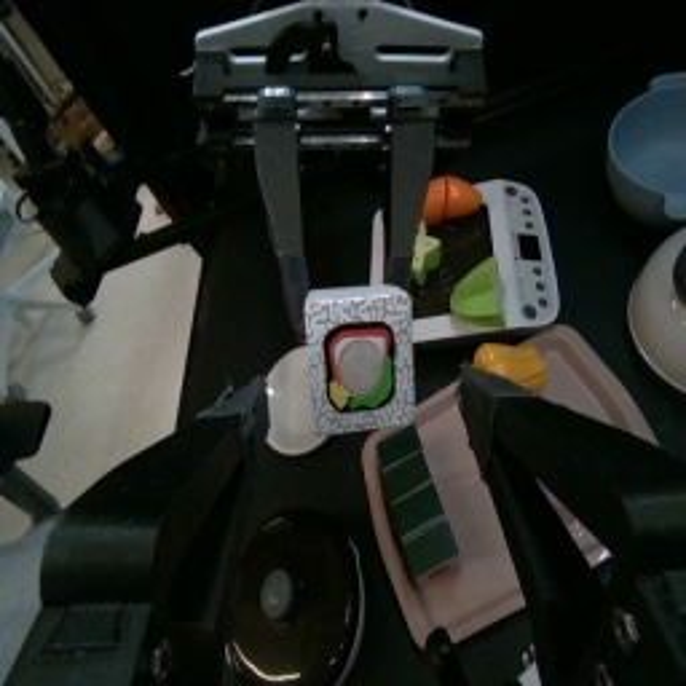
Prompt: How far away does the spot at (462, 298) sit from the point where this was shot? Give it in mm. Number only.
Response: 374

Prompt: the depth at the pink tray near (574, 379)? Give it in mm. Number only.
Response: 371

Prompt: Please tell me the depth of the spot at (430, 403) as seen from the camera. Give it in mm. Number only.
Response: 398

